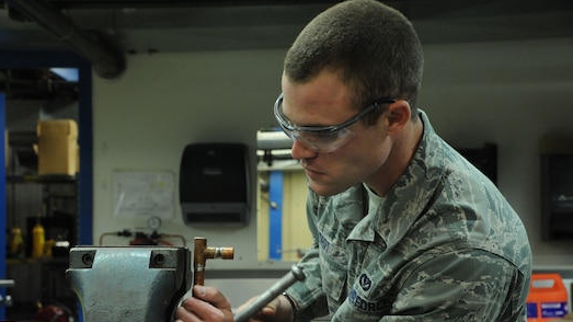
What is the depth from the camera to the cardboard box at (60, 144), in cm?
327.0
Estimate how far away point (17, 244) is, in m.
3.867
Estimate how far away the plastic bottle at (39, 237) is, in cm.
385.4
